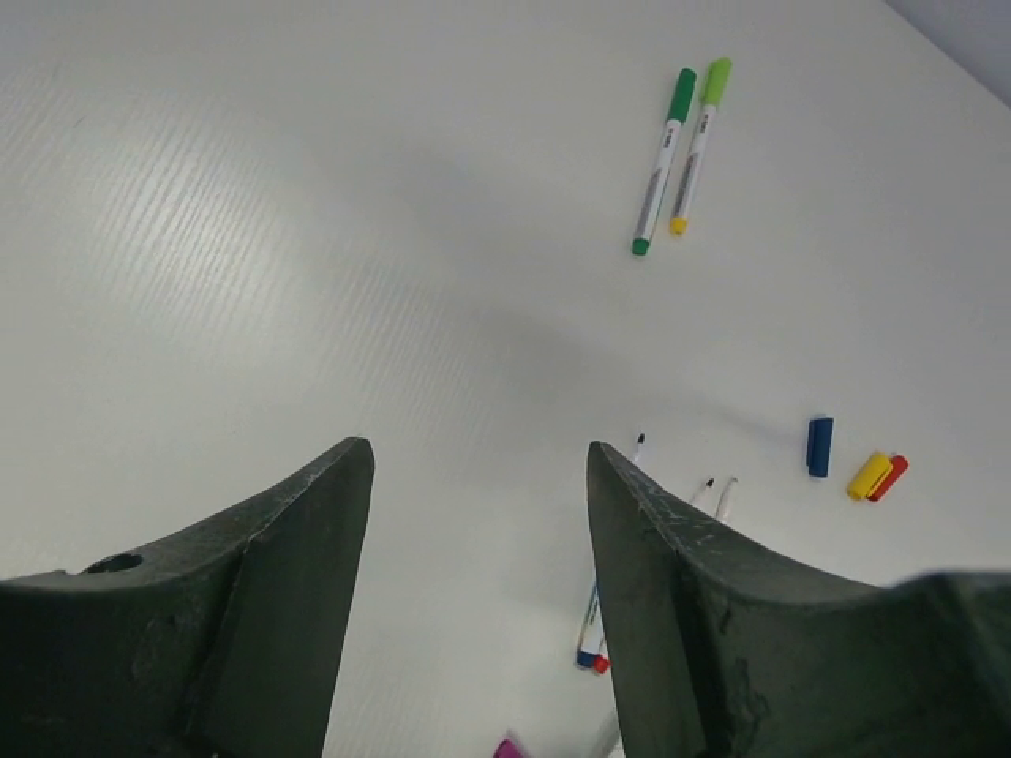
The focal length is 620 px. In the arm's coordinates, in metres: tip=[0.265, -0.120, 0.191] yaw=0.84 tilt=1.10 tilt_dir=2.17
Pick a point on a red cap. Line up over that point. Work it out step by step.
Red cap: at (901, 465)
Where the gripper would land: (364, 477)
Gap right in the picture ~ 0.381 m
Gap up in the picture ~ 0.012 m
Picture right, in the arm's axes = (cos(yaw), sin(yaw)) = (cos(0.84), sin(0.84)) = (0.667, 0.745)
Picture up, in the arm's axes = (-sin(yaw), cos(yaw)) = (-0.745, 0.667)
Move = gap right * picture right + gap up * picture up = 0.381 * (0.667, 0.745) + 0.012 * (-0.745, 0.667) = (0.245, 0.292) m
Target = tip + move = (0.265, -0.120) + (0.245, 0.292) = (0.510, 0.172) m
Length of the move = sqrt(0.245**2 + 0.292**2) = 0.381 m
Lined up before the move (within 0.02 m)? 0.381 >= 0.02, so no
